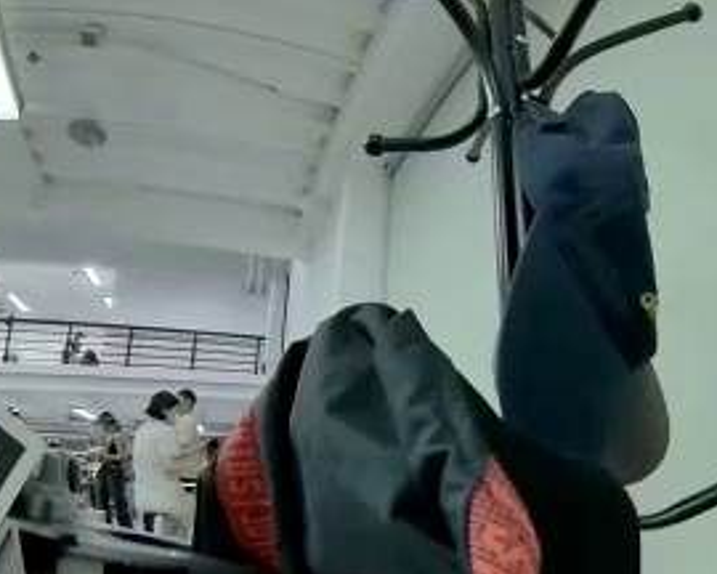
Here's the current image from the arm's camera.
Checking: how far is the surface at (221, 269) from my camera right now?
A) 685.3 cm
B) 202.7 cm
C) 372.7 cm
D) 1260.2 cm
A)
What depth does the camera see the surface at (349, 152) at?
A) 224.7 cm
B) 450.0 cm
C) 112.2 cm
A)
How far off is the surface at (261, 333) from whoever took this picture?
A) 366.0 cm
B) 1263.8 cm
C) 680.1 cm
C)
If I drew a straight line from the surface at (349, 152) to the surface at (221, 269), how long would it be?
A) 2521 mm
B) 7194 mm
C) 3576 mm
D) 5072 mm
D)
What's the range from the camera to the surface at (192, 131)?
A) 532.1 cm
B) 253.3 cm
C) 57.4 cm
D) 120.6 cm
B)
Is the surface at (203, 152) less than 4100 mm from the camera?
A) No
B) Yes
B)
